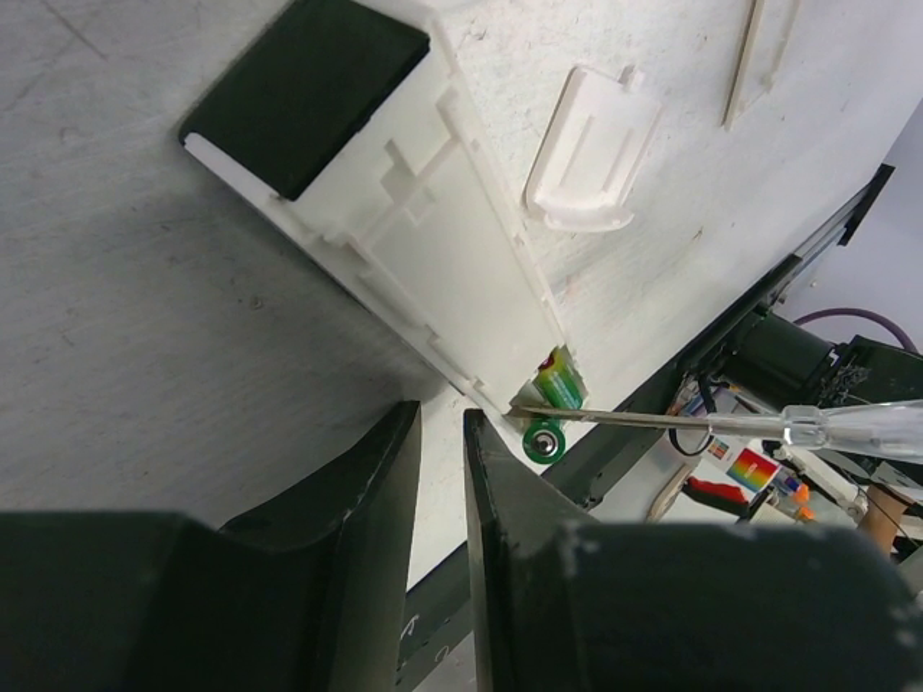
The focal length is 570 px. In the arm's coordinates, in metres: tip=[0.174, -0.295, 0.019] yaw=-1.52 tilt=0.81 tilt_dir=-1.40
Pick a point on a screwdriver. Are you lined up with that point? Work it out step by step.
Screwdriver: at (886, 431)
Where the gripper would land if lowered vertically: (420, 402)
Offset right in the picture ≈ 0.046 m
Offset up in the picture ≈ 0.027 m (measured parallel to the ground, though from here the point appears below the landing spot)
Picture right, in the arm's axes = (cos(yaw), sin(yaw)) = (cos(-1.52), sin(-1.52)) = (0.051, -0.999)
Picture up, in the arm's axes = (-sin(yaw), cos(yaw)) = (0.999, 0.051)
Move = offset right × picture right + offset up × picture up = 0.046 × (0.051, -0.999) + 0.027 × (0.999, 0.051) = (0.029, -0.045) m
New position = tip + move = (0.174, -0.295) + (0.029, -0.045) = (0.203, -0.340) m
Distance to move = √(0.029² + (-0.045)²) = 0.054 m
Lined up (within 0.02 m)? 0.054 ≥ 0.02, so no
